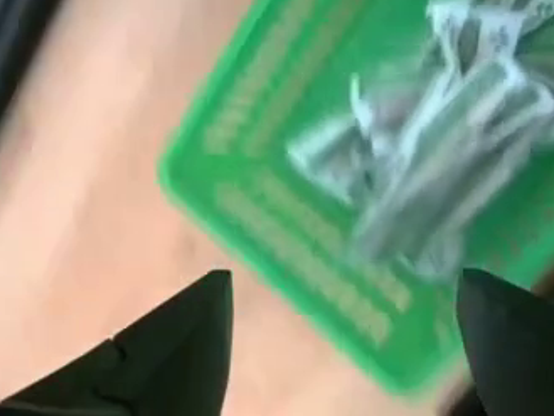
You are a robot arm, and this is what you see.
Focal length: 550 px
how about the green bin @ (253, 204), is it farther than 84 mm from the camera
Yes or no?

Yes.

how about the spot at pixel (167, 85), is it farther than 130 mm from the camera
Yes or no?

Yes.

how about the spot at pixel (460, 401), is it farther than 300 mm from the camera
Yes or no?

No.

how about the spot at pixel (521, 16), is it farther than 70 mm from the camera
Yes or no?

Yes.

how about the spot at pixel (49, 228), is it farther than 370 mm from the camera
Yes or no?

No.

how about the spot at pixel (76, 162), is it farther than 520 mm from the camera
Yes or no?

No.

